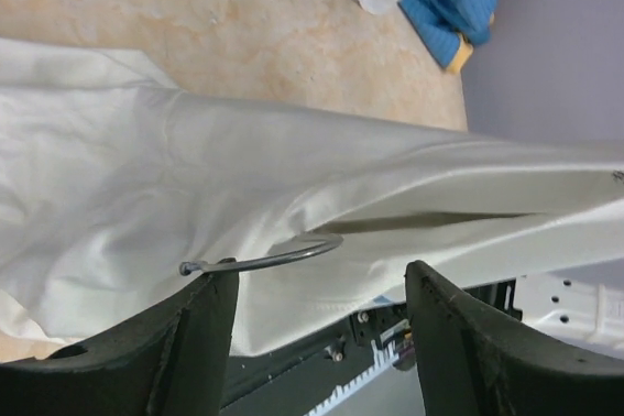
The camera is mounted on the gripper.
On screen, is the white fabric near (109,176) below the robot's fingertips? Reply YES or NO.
NO
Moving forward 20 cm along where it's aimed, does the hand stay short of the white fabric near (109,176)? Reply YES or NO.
NO
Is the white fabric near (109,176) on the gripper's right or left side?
left
